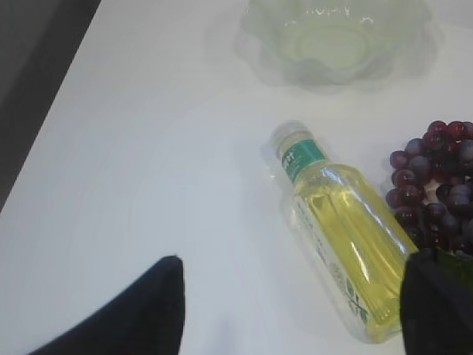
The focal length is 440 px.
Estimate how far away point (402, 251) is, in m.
0.32
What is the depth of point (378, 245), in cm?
32.0
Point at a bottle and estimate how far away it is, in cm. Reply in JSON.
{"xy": [362, 246], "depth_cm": 32.1}
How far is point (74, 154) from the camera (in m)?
0.47
